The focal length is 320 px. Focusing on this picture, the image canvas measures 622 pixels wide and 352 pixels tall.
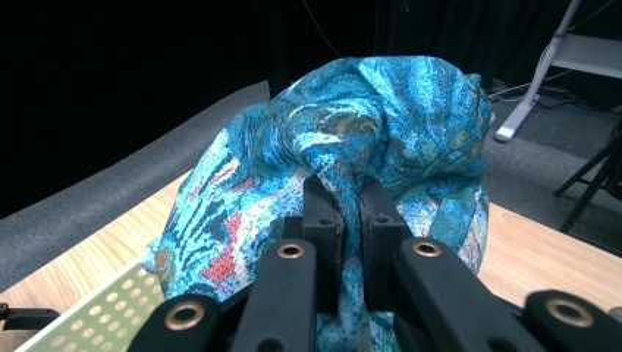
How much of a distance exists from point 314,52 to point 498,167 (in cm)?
105.1

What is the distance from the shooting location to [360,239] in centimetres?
8.5

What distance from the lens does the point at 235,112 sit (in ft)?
5.70

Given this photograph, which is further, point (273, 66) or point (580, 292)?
point (273, 66)

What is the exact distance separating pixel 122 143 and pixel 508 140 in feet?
5.87

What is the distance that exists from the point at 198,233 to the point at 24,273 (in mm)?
1400

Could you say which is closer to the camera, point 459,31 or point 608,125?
point 608,125

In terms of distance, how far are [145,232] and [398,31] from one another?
146.4 cm

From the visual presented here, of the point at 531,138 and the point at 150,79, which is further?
the point at 531,138

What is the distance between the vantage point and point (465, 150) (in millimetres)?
128

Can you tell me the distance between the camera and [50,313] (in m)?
0.32

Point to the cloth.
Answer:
[352, 138]

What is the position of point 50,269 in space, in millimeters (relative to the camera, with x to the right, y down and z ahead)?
(-316, 114, 385)

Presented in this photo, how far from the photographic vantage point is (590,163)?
3.167 ft

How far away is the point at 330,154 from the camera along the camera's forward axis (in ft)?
0.29

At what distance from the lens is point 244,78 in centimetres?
177.8

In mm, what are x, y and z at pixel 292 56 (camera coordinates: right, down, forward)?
(-98, -659, 1757)

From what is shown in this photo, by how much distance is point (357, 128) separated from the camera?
95 millimetres
